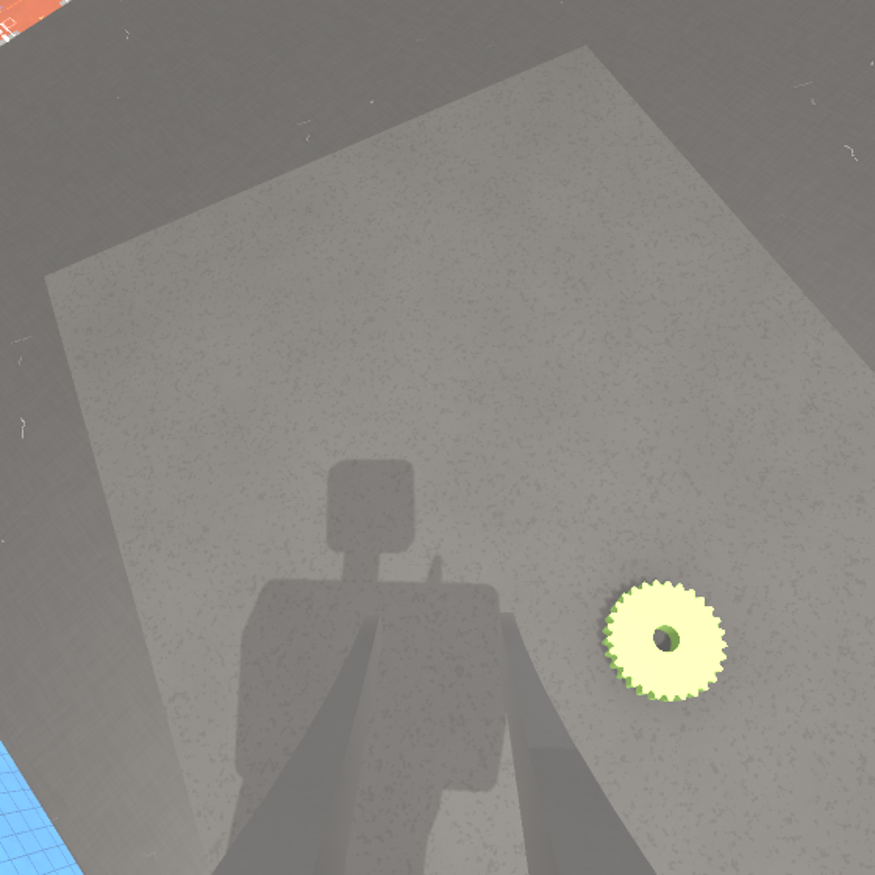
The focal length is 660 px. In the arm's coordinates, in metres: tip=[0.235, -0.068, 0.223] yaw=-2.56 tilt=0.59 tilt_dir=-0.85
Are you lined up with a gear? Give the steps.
Gear: at (683, 635)
Spot straight below the gripper: (472, 673)
Gap right in the image ≈ 0.086 m
Gap up in the image ≈ 0.014 m
Image right, in the arm's axes = (cos(yaw), sin(yaw)) = (cos(-2.56), sin(-2.56)) = (-0.836, -0.549)
Image up, in the arm's axes = (-sin(yaw), cos(yaw)) = (0.549, -0.836)
Move = gap right × image right + gap up × image up = 0.086 × (-0.836, -0.549) + 0.014 × (0.549, -0.836) = (-0.064, -0.059) m
Target = tip + move = (0.235, -0.068) + (-0.064, -0.059) = (0.171, -0.127) m
Distance to move = √((-0.064)² + (-0.059)²) = 0.087 m
Lined up (within 0.02 m)? 0.087 ≥ 0.02, so no
